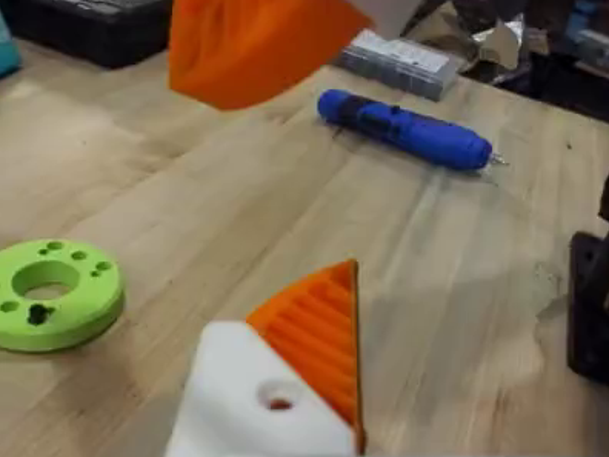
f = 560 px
(1) Measure the blue screwdriver at [443, 142] to the lime-green disc at [23, 323], straight line.
Solution: ~443 mm
(2) width of the blue screwdriver?
Solution: It's about 40 mm across.
(3) Whats the length of the blue screwdriver
Solution: 236 mm or so.
(4) Depth check: which is nearer the camera, the blue screwdriver or the lime-green disc?
Solution: The lime-green disc is in front.
